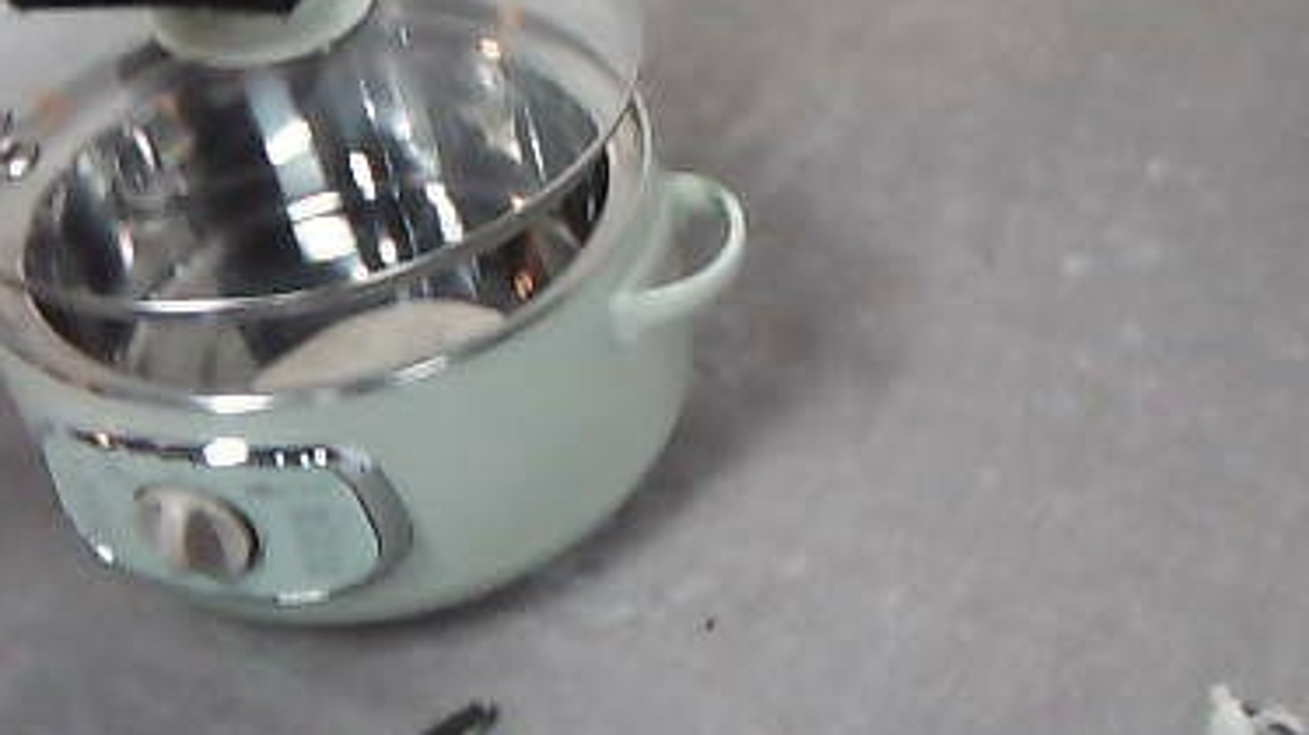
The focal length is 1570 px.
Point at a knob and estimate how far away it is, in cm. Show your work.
Pixel: (197, 530)
Endpoints: (138, 518), (257, 548)
Apparent size = √((257 - 138)² + (548 - 518)²) = 123 px
Physical size ≈ 3.7 cm
Distance from the camera = focal length × physical size / apparent size = 1570 × 3.7 / 123 = 47.2 cm
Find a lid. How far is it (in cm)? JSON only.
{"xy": [117, 162], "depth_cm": 58.2}
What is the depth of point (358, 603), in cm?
54.6
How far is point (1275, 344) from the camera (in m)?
0.681
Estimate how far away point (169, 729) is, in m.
0.556
